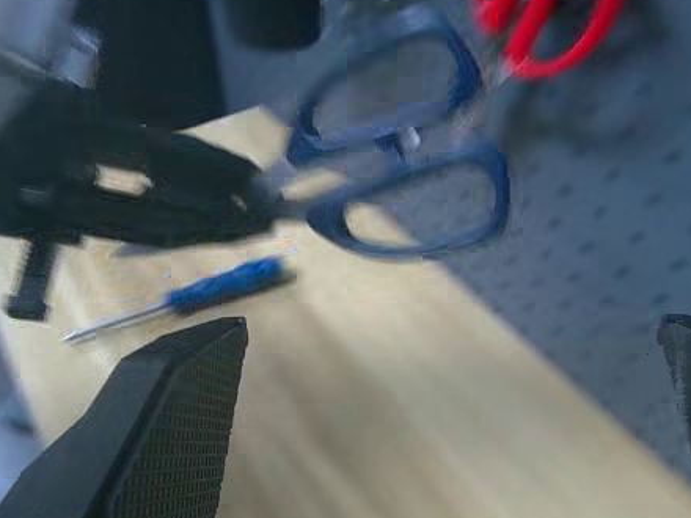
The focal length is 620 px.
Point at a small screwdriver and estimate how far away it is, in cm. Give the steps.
Location: (256, 277)
Edges: (63, 340), (285, 266)
Span in pixels = √((285 - 63)² + (340 - 266)²) = 234 px
Real span ≈ 15.8 cm
Depth = focal length × real span / span in pixels = 620 × 15.8 / 234 = 41.9 cm
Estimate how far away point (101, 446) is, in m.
0.066
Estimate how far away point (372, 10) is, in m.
0.401
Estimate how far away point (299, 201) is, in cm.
23.5
